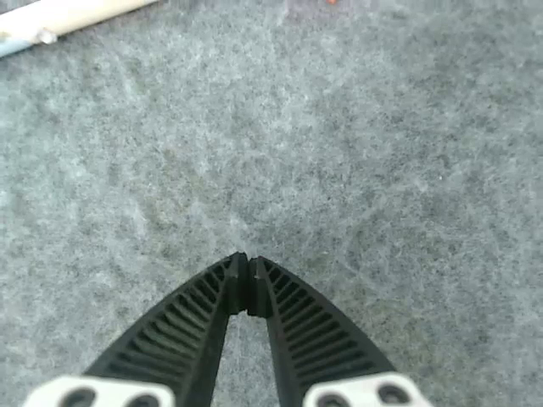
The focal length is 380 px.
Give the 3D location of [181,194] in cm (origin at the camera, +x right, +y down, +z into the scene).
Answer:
(-3.5, -0.3, 13.6)

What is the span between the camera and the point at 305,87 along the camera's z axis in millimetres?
139

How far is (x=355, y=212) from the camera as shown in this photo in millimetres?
135

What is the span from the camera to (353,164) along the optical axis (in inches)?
5.37

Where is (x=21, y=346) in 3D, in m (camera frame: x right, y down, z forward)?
(-0.089, 0.049, 0.132)

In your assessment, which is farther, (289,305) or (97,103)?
(97,103)

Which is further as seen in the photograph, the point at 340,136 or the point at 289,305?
the point at 340,136

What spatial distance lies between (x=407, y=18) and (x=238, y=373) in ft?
0.461

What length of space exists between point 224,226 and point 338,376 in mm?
69

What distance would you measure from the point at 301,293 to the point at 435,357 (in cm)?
5.8

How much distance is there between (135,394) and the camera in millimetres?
70

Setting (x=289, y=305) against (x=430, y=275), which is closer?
(x=289, y=305)

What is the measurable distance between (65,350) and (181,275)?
0.046 metres

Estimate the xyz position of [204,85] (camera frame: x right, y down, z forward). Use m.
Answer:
(-0.028, -0.043, 0.140)

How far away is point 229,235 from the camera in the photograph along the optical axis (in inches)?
5.29

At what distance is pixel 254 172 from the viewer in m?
0.136

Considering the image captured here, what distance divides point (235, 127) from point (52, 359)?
10.2 cm

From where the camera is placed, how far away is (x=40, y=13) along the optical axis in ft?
0.432

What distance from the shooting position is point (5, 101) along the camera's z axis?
0.459 ft

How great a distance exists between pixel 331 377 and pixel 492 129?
0.353 feet

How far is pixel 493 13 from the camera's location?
5.58 inches
